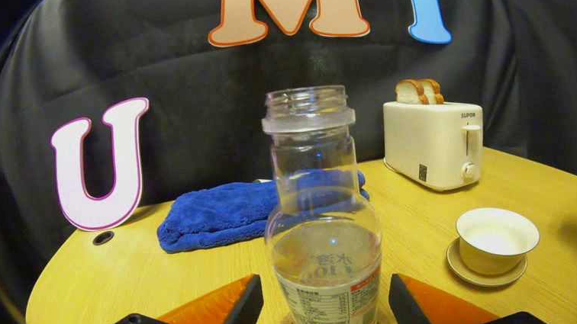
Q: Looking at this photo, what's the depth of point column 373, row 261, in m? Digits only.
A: 0.096
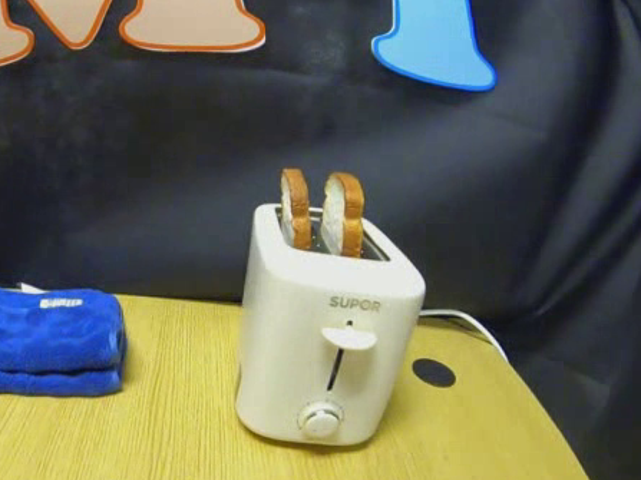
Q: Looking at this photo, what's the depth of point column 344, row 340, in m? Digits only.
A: 0.310
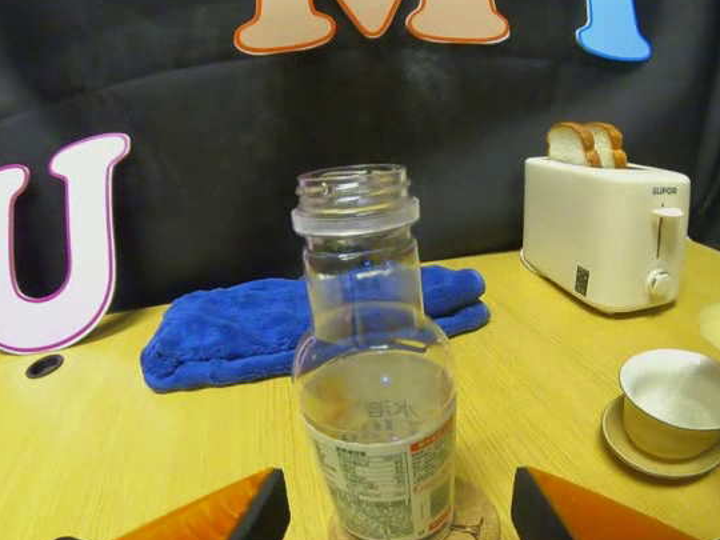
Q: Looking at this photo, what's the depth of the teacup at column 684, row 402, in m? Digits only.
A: 0.190
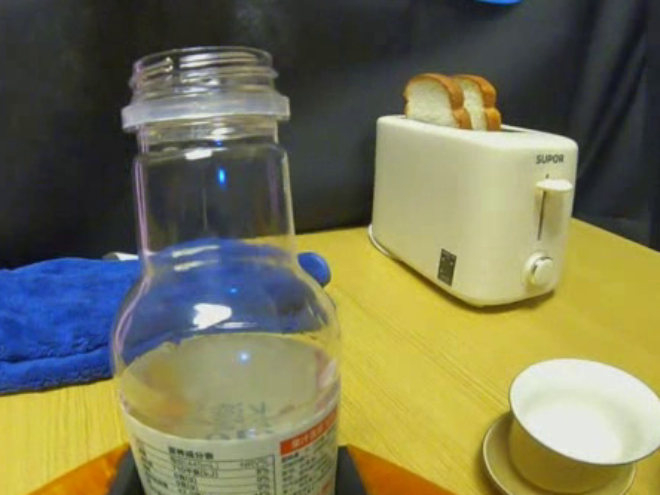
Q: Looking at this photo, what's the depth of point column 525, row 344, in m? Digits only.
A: 0.341
